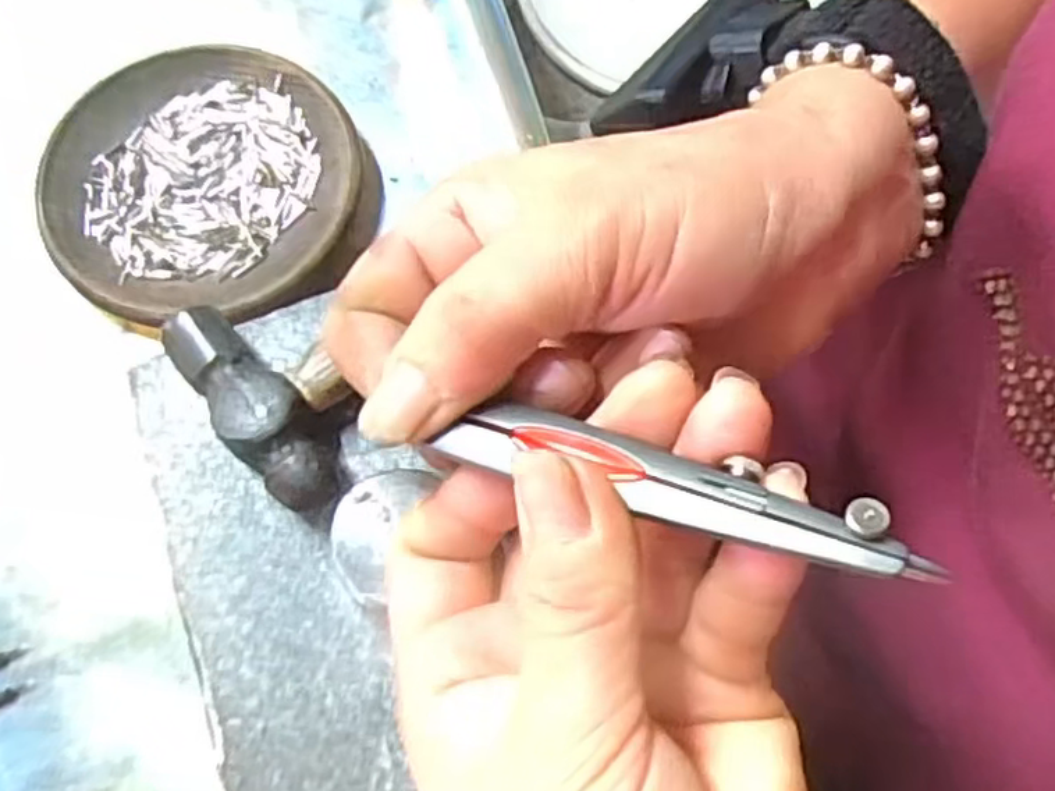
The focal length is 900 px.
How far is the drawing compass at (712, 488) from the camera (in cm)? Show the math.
Opposite edges: (451, 425), (946, 574)
Real span ≈ 9.1 cm
Span in pixels = √((946 − 451)² + (574 − 425)²) = 517 px
Depth = focal length × real span ÷ span in pixels = 900 × 9.1 ÷ 517 = 15.8 cm
